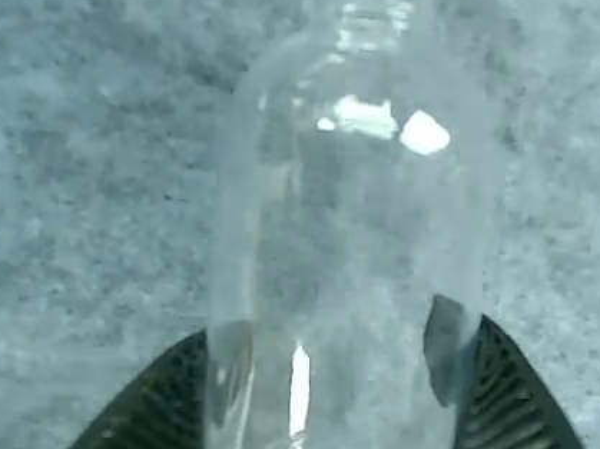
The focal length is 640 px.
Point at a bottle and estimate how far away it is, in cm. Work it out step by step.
Position in the image: (347, 286)
Edges: (216, 227), (483, 241)
Size in pixels = sqrt((483 - 216)^2 + (241 - 227)^2) = 267 px
Actual size: about 5.0 cm
Depth = focal length * actual size / size in pixels = 640 * 5.0 / 267 = 12.0 cm
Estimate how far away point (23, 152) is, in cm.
10.7
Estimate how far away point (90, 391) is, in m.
0.118
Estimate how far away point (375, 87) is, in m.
0.109
